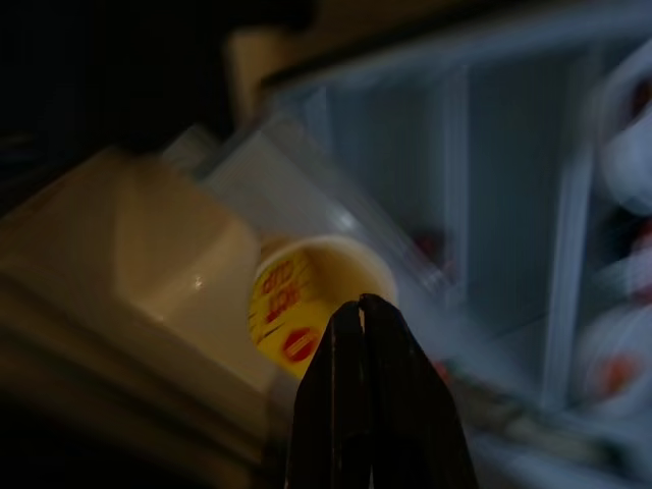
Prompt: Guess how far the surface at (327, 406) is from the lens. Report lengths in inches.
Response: The camera is 2.8 inches from the surface at (327, 406).

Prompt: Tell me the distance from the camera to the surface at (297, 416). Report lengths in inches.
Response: It's roughly 2.8 inches from the lens.

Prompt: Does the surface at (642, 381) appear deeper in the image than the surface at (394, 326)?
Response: yes

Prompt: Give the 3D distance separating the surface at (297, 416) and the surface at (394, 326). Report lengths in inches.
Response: I get 1.2 inches.

